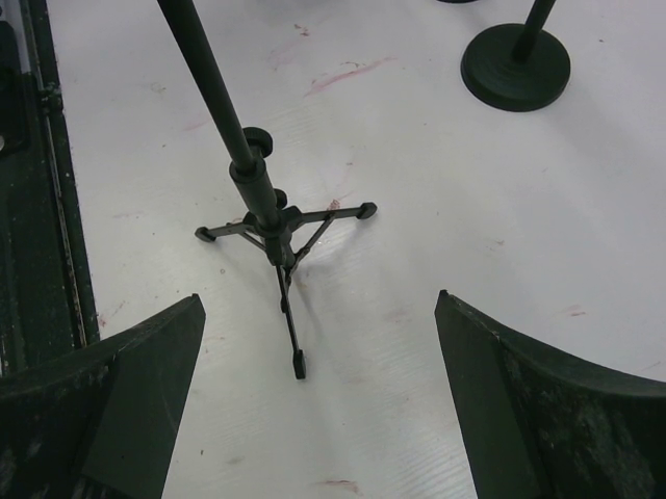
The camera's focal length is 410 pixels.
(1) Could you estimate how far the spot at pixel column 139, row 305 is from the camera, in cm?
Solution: approx. 36.0 centimeters
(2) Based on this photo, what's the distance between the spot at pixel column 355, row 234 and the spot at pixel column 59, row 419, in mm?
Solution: approx. 313 millimeters
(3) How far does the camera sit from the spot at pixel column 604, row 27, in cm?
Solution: approx. 45.1 centimeters
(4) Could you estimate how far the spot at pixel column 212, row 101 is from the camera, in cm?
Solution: approx. 16.2 centimeters
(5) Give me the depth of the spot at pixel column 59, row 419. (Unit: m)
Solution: approx. 0.072 meters
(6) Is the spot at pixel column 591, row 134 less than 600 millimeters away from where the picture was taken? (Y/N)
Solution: Y
